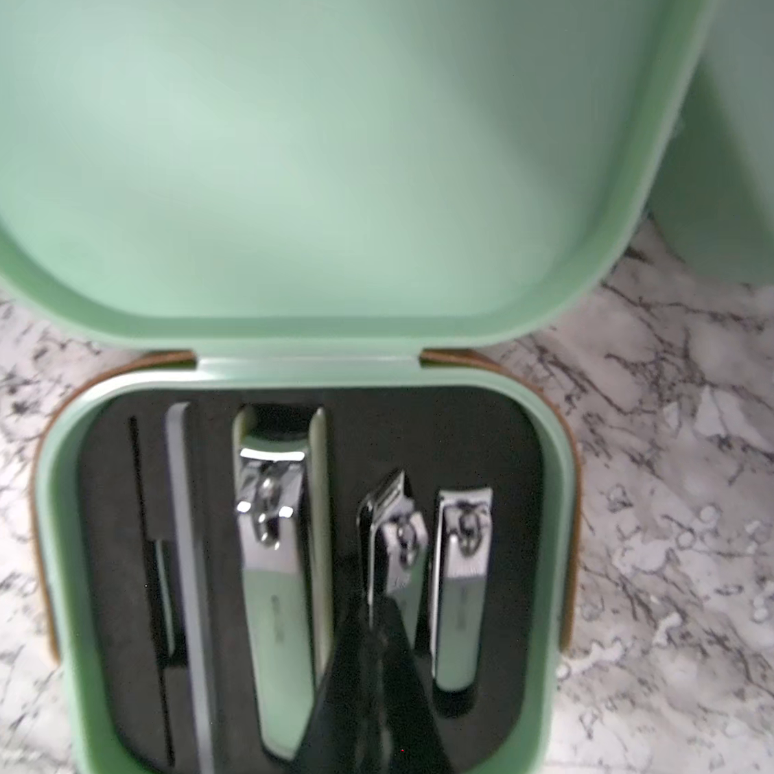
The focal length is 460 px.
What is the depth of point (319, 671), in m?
0.104
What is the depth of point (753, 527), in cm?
12.5
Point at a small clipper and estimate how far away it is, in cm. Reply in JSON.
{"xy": [464, 532], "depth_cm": 9.9}
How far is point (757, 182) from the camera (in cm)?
7.9
